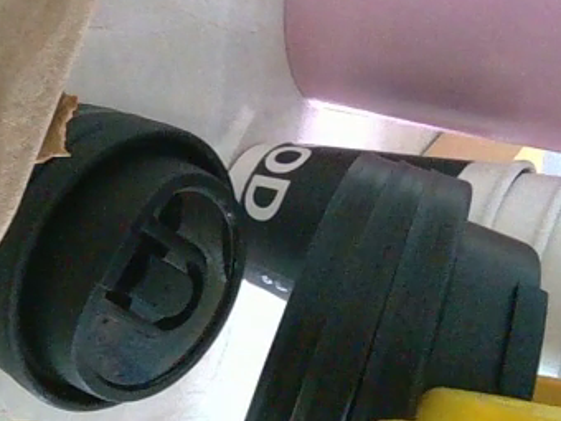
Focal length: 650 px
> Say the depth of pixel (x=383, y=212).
Close to 0.124 m.
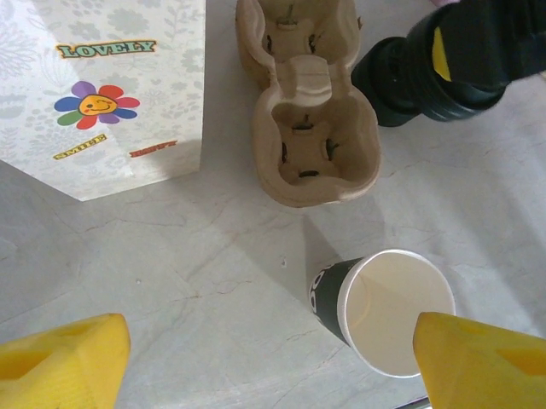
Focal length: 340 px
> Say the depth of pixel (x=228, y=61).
Close to 0.354 m.
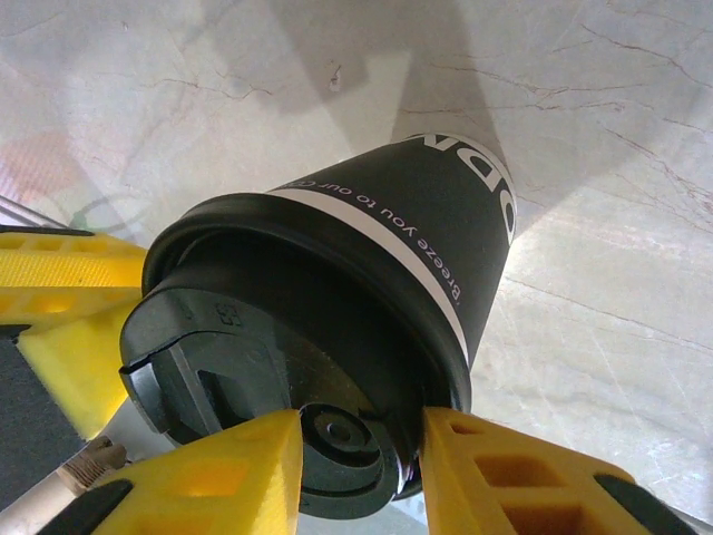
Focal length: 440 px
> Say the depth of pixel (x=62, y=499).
Close to 0.683 m.
